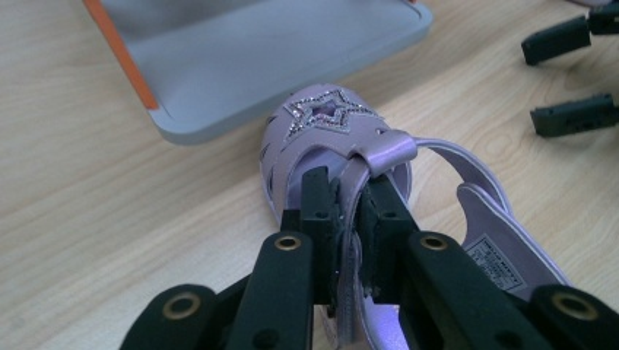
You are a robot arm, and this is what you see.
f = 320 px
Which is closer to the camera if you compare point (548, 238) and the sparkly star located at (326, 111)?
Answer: the sparkly star located at (326, 111)
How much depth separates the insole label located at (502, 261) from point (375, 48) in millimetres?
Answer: 144 millimeters
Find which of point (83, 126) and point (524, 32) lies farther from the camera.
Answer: point (524, 32)
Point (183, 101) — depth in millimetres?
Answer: 204 millimeters
